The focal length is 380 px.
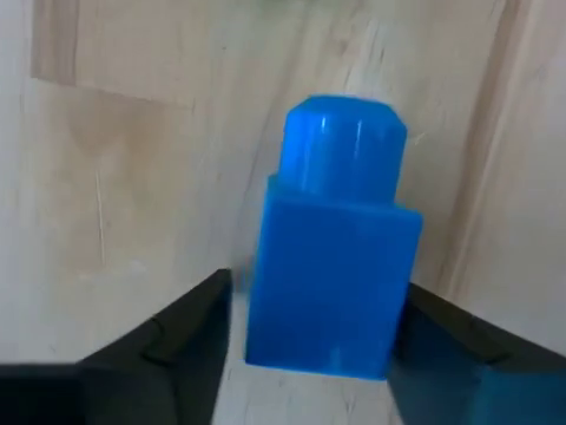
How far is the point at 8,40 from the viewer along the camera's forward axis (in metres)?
0.09

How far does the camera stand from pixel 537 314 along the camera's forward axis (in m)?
0.12

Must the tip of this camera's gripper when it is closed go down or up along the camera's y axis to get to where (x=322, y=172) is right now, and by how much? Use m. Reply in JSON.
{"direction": "up", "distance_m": 0.028}

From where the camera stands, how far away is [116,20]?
0.305 ft

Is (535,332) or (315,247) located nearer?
(315,247)

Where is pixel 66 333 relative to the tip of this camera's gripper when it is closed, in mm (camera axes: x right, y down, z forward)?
(-71, 16, 2)

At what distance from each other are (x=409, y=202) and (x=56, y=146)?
97 mm

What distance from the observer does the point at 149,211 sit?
0.341 ft

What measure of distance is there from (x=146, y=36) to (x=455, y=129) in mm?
83

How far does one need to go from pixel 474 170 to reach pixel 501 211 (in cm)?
1.5

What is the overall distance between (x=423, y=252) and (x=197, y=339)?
69 millimetres

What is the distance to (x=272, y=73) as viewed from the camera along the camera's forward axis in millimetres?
97

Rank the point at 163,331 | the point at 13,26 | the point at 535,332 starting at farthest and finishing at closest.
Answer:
1. the point at 535,332
2. the point at 13,26
3. the point at 163,331

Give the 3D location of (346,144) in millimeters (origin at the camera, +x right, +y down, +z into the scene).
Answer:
(12, -13, 74)

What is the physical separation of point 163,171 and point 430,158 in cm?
7.2

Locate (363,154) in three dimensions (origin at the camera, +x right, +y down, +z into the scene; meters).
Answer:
(0.015, -0.011, 0.074)

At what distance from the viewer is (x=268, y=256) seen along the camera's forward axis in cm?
7.6

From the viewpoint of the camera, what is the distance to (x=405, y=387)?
8.3cm

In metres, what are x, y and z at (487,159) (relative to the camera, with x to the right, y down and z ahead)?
(0.055, -0.014, 0.104)

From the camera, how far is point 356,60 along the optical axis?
9.7 cm

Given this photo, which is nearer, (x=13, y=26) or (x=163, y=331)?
(x=163, y=331)

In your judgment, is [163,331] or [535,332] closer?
[163,331]

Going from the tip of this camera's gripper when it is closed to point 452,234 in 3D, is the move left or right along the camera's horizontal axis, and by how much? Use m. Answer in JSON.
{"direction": "right", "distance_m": 0.042}

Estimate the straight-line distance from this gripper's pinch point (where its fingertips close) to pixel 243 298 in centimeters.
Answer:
1.8

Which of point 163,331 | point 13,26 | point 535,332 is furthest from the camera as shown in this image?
point 535,332

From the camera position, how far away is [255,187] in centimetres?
10.4
